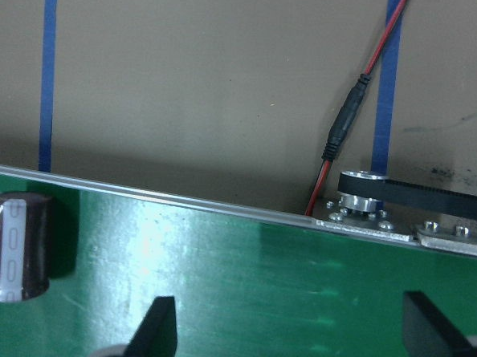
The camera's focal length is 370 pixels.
What's the planar correction from the current tool axis to the capacitor?
Options: 138mm to the right, then 11mm up | 138mm to the left, then 11mm up
-> 138mm to the left, then 11mm up
Is the gripper going to be short of the capacitor even after moving 50mm in the direction it points?
Options: Yes | No
-> No
